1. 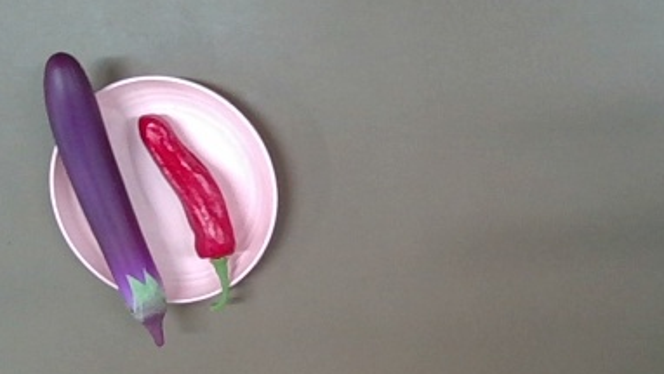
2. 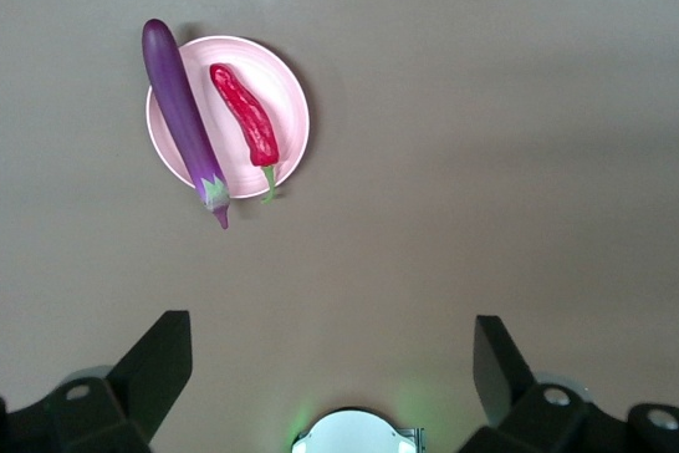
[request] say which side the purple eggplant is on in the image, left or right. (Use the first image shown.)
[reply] left
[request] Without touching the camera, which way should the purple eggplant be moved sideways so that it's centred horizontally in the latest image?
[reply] right
